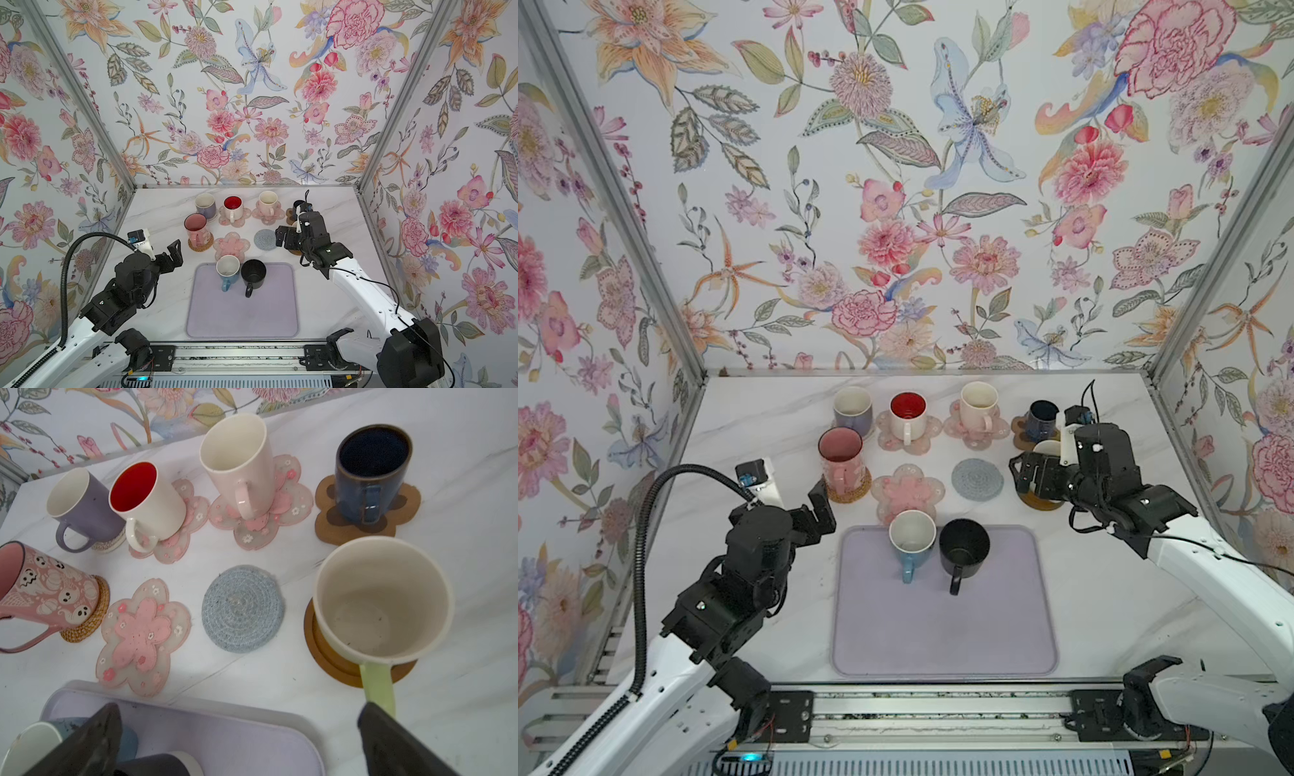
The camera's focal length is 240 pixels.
The remaining forward travel before the fingers are even with the green cup at (x=384, y=606) is 13.6 centimetres.
The green cup at (x=384, y=606) is positioned to the gripper's right.
